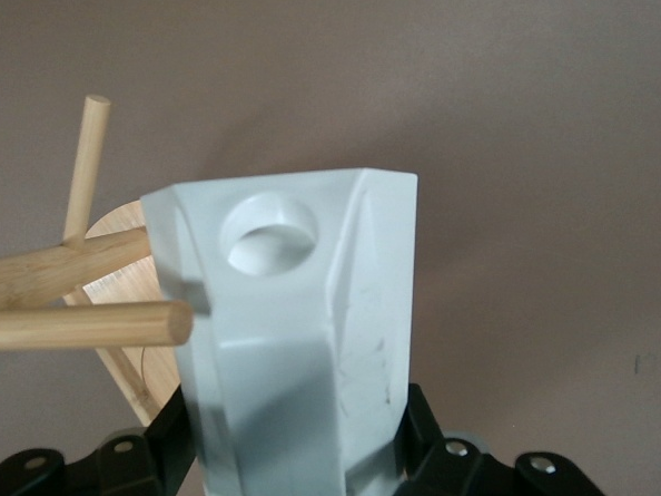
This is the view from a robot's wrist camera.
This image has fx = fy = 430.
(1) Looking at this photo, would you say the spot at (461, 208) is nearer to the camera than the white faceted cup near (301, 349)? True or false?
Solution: false
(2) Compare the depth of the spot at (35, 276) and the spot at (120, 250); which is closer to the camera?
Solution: spot at (35, 276)
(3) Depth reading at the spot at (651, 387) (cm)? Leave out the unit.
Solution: 44.6
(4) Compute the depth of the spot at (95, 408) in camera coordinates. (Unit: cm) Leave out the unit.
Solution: 36.0
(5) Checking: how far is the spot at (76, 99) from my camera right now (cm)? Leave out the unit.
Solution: 33.4
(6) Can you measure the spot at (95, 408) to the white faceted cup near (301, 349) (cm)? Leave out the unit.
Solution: 33.5
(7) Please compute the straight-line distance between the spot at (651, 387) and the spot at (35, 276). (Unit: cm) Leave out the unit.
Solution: 54.6
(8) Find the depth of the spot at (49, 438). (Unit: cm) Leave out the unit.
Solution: 35.6
